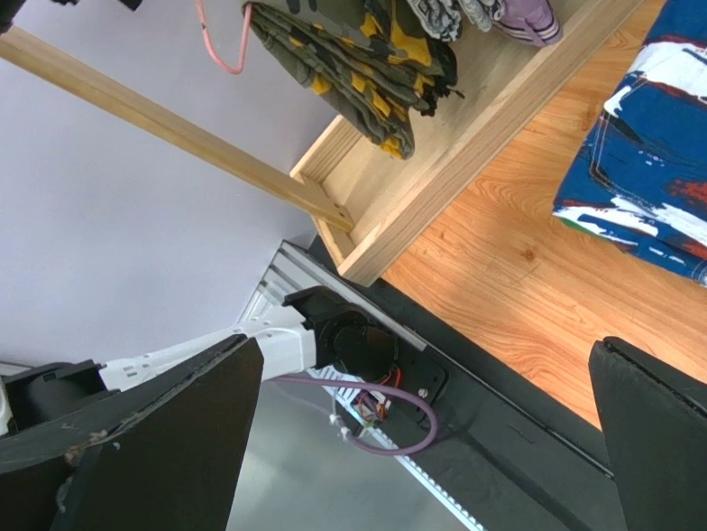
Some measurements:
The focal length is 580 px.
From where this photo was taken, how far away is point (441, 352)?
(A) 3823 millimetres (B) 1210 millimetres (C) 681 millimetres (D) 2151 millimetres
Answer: C
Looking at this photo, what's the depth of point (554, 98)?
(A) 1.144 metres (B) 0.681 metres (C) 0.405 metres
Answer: B
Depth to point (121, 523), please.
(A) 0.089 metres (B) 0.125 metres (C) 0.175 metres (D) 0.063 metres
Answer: A
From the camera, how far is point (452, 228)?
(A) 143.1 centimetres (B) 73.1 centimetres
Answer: B
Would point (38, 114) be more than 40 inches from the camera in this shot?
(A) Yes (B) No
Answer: B
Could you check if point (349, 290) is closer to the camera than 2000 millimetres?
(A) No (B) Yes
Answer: B
